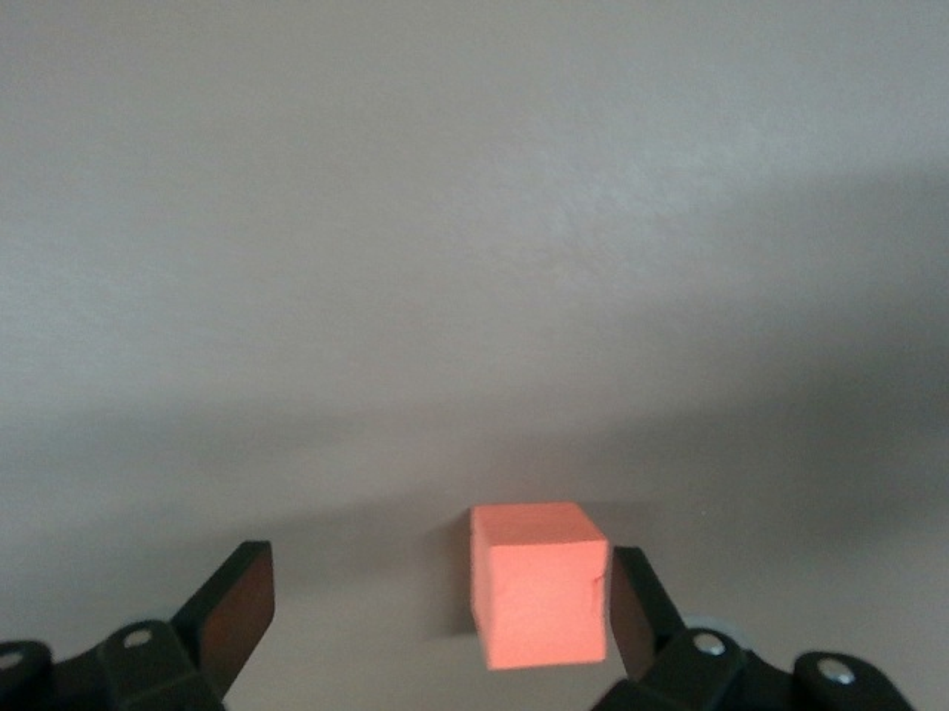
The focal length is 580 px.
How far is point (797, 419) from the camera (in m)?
0.344
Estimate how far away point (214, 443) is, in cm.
30.5
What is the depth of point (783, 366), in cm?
34.0
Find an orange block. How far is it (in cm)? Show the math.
Location: (539, 585)
Opposite edges: (541, 504), (541, 665)
Span in pixels = 665 - 504 = 161 px
Actual span: about 8.1 cm
Distance from the camera = focal length * actual span / span in pixels = 580 * 8.1 / 161 = 29.2 cm
